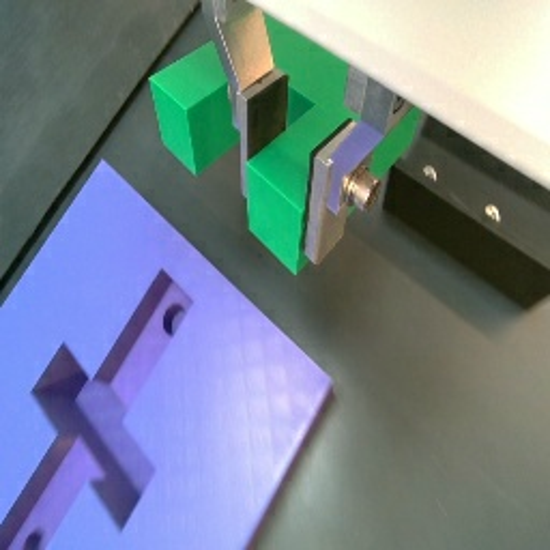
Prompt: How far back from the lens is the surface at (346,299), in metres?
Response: 0.268 m.

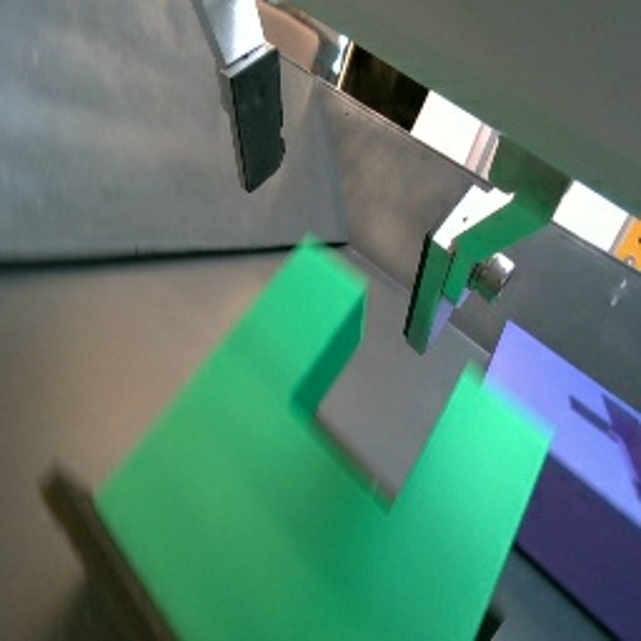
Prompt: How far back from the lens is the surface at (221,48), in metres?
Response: 0.132 m.

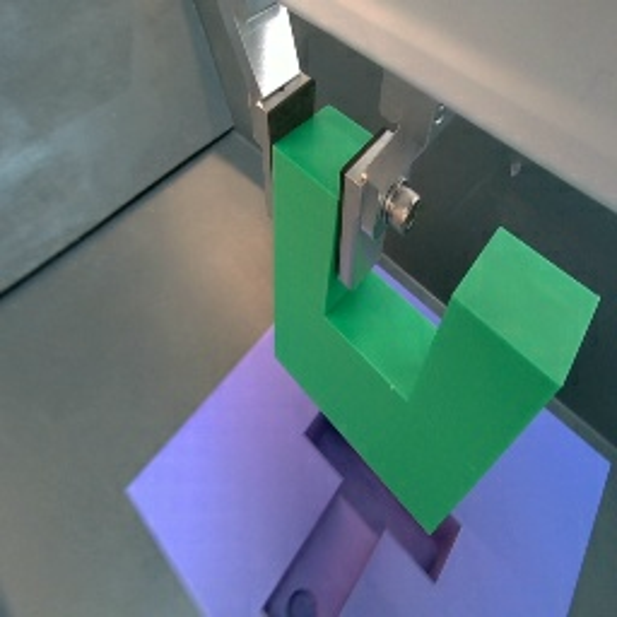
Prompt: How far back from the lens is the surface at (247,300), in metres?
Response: 0.374 m.

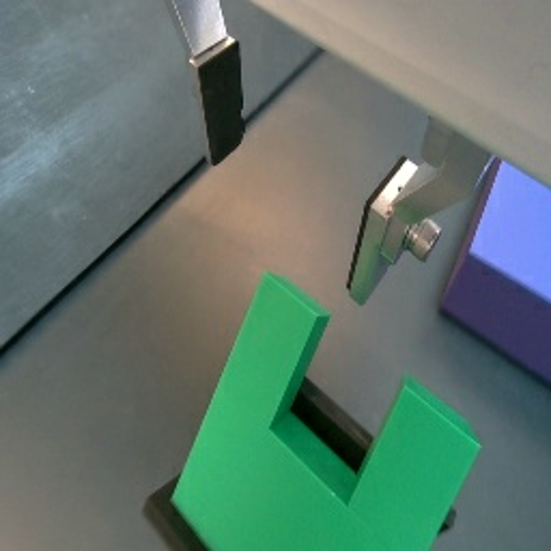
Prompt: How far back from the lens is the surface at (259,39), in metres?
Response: 0.382 m.

